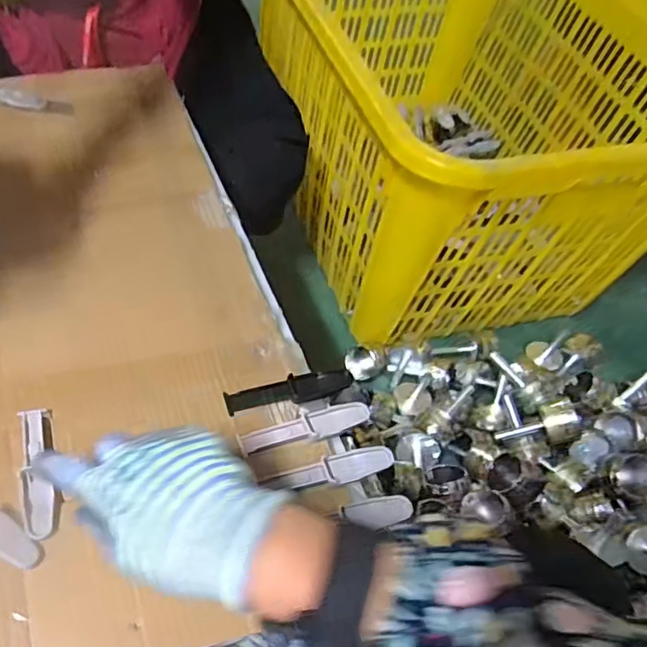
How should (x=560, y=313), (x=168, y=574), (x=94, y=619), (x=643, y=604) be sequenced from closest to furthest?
(x=168, y=574), (x=94, y=619), (x=643, y=604), (x=560, y=313)

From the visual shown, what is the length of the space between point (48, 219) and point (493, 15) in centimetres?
126.6

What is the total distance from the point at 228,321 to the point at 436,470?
0.494 metres

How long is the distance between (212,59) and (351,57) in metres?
0.278

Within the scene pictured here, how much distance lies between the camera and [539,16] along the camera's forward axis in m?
1.393

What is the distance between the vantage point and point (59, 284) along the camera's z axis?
0.483 meters

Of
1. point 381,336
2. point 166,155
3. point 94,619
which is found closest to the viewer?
point 94,619

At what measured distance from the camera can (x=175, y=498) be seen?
0.261 meters

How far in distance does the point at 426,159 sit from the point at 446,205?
0.229 feet

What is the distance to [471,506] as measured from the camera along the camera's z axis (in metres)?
0.789

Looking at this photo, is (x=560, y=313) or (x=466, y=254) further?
(x=560, y=313)

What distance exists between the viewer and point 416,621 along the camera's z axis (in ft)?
0.765

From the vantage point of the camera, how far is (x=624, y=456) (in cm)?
88.0

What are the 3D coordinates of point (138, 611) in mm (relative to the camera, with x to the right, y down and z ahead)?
(-118, 185, 317)

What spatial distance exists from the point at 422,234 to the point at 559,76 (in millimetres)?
701

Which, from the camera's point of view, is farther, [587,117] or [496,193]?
[587,117]

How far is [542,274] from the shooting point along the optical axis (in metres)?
1.070

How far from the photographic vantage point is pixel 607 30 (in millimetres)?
1254

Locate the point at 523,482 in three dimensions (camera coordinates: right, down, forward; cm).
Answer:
(26.3, 22.7, 80.6)

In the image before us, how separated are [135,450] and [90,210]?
13.41 inches

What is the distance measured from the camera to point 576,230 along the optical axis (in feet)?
3.229

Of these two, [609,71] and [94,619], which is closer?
[94,619]

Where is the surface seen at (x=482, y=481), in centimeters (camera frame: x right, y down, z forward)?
(22.2, 23.9, 84.5)
